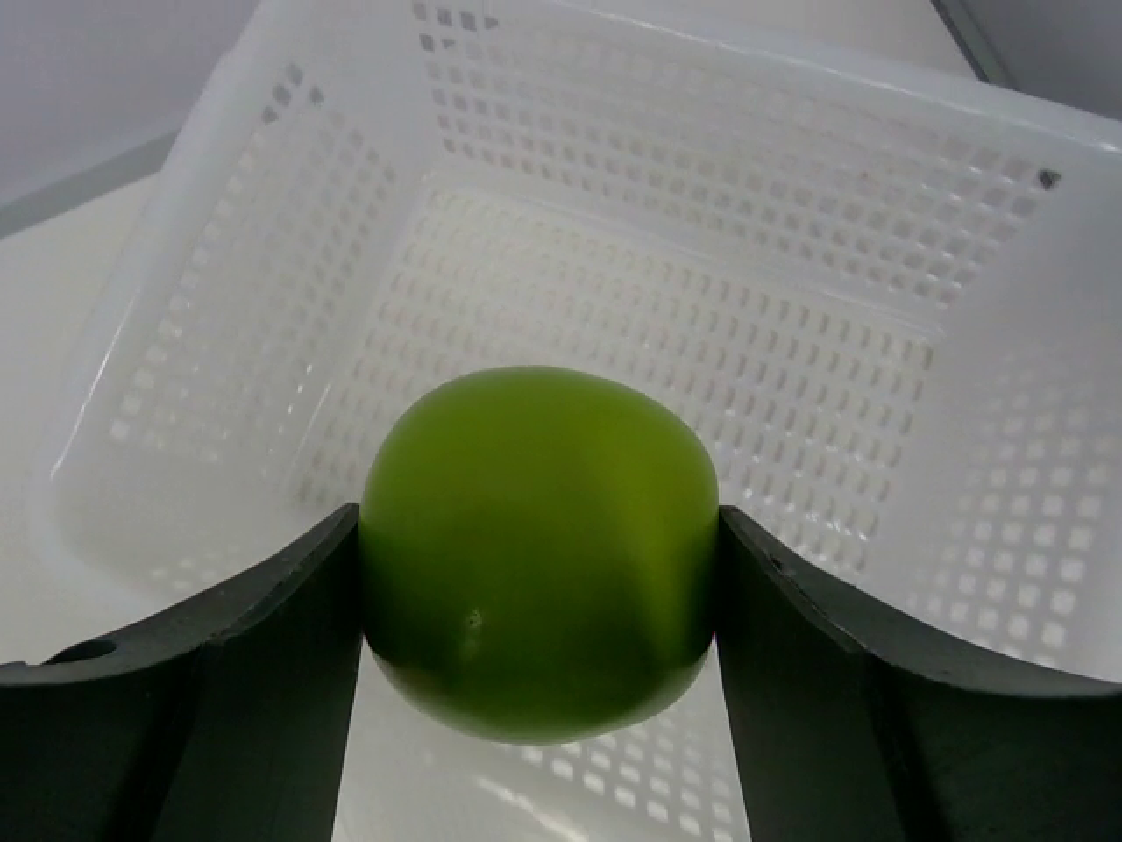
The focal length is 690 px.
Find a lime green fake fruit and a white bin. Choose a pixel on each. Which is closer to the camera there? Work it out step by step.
Lime green fake fruit: pixel (539, 581), depth ≈ 11.2 cm
White bin: pixel (230, 299), depth ≈ 27.7 cm
Compare the depths: 11.2 < 27.7
Closer: lime green fake fruit
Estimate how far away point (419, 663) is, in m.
0.117
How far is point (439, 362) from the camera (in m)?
0.329
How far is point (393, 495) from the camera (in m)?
0.123
